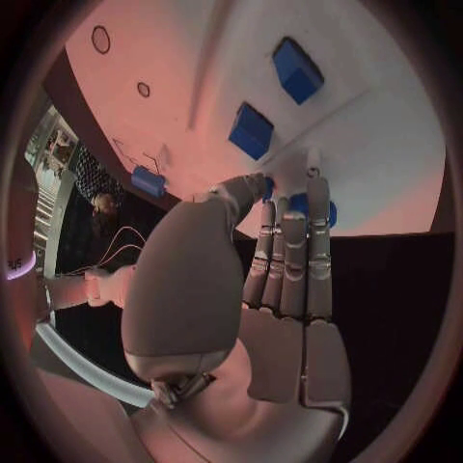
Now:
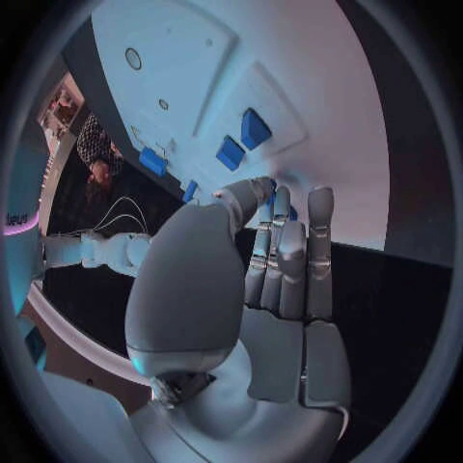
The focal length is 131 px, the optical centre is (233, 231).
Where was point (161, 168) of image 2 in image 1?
[157, 187]
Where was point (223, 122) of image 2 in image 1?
[234, 85]
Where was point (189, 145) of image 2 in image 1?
[186, 145]
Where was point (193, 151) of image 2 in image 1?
[192, 154]
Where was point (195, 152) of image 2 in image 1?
[195, 154]
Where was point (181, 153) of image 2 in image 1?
[178, 162]
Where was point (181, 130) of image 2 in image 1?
[173, 124]
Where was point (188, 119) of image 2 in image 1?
[180, 99]
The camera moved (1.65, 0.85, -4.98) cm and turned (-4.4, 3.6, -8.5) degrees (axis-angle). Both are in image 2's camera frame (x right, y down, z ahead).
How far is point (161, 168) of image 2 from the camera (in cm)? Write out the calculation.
Match in image 1: (157, 187)
Lens distortion: too large to triangulate
Depth: about 24.0 cm
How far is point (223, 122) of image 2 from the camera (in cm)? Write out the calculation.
Match in image 1: (234, 85)
Lens distortion: too large to triangulate
Depth: about 10.1 cm
